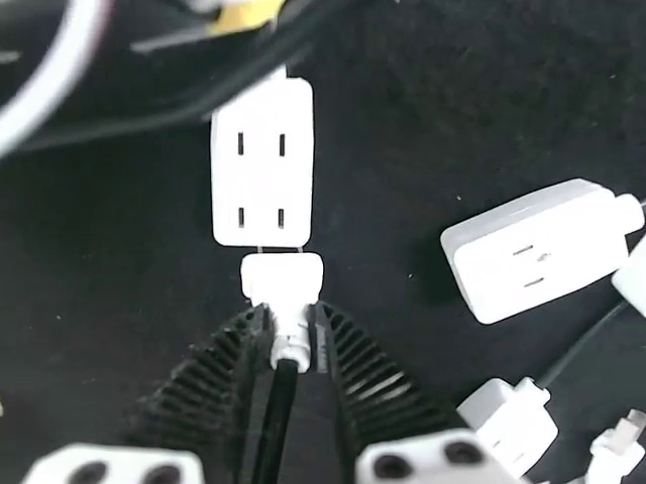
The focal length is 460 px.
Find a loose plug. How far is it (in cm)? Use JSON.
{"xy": [510, 418], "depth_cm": 17.6}
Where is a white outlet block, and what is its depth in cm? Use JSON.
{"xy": [260, 166], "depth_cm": 13.4}
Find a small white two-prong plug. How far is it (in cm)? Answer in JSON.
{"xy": [283, 283], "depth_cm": 13.2}
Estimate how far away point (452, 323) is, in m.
0.175
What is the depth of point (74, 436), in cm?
21.5
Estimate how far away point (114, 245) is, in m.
0.166
